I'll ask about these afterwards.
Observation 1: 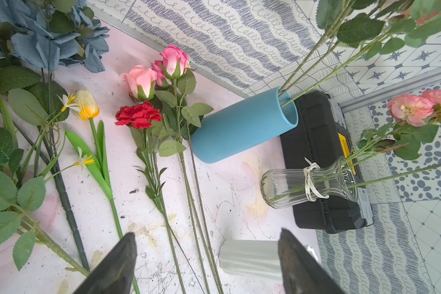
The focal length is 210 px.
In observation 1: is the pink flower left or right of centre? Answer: Right.
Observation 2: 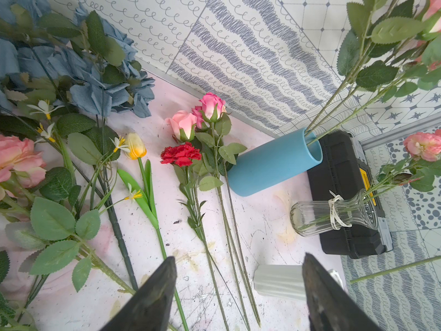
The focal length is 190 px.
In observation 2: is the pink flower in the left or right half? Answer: Right.
